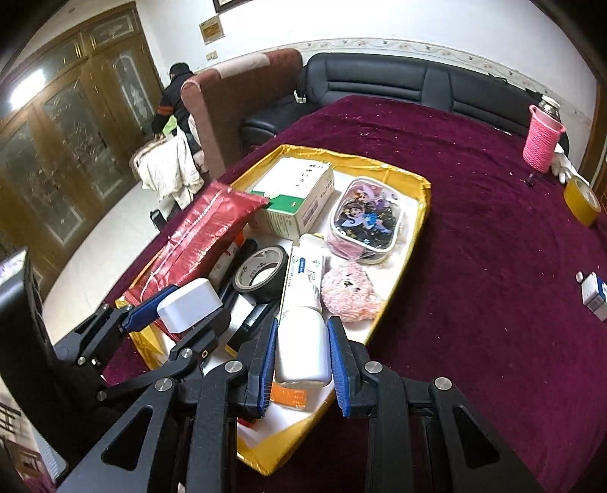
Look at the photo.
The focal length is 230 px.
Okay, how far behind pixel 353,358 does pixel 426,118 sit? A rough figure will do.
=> The gap is 35cm.
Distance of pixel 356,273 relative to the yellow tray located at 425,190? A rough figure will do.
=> About 13cm apart.
